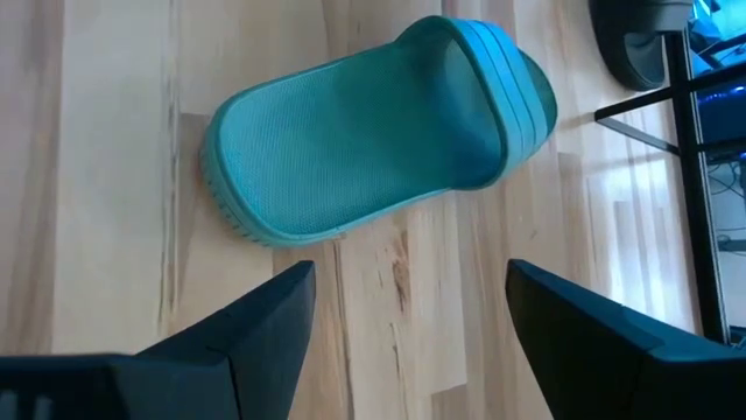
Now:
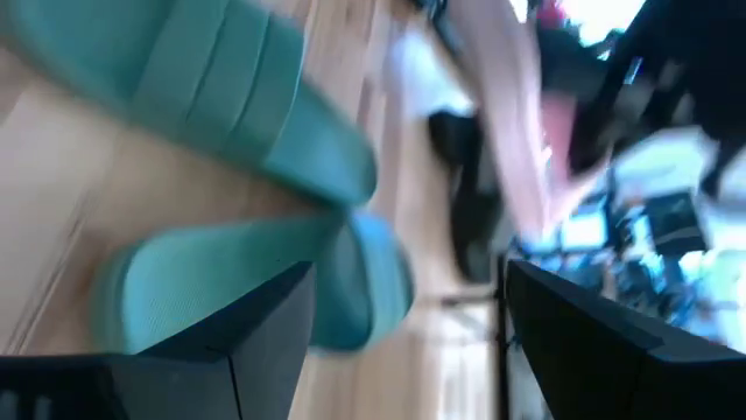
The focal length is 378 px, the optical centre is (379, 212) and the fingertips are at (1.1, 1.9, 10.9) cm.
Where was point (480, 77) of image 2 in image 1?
out of view
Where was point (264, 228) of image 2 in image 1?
[357, 66]
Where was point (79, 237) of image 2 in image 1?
[179, 123]
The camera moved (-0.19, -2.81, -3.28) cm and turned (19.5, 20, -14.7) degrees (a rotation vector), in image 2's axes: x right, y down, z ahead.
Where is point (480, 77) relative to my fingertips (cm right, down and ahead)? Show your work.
In image 1: out of view, so can't triangulate
Depth by eye ≈ 19.4 cm
Right of the camera = (x - centre x) × depth / focal length = (480 - 379) × 19.4 / 378 = 5.2 cm
Down from the camera = (y - centre y) × depth / focal length = (77 - 212) × 19.4 / 378 = -6.9 cm
Offset = (right, down, depth) - fingertips = (5.2, -6.9, 19.4) - (1.1, 1.9, 10.9) = (4.1, -8.8, 8.5) cm
Would closing now pinch that exact spot? no
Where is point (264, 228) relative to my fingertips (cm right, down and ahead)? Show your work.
In image 1: (357, 66)
Lens distortion: small
With the camera's turn undone = (357, 66) rotated by (-19.5, -20, 14.7) degrees = (246, 178)
Parallax in y = 178 - 228 = -50 px
Pixels from centre = 178 - 212 = -34 px
Depth = (focal length × move down - pixels from centre × move ahead) / parallax = (378 × (-2.81) - (-34) × (-3.28)) / (-50) = (-1062.18 - 111.52) / (-50) = -1173.7 / (-50) = 23.5 cm
Right of the camera = (x - centre x) × depth / focal length = (264 - 379) × 23.5 / 378 = -7.1 cm
Down from the camera = (y - centre y) × depth / focal length = (228 - 212) × 23.5 / 378 = 1.0 cm
Offset = (right, down, depth) - fingertips = (-7.1, 1.0, 23.5) - (1.1, 1.9, 10.9) = (-8.2, -0.9, 12.6) cm
Would closing now pinch that exact spot? no
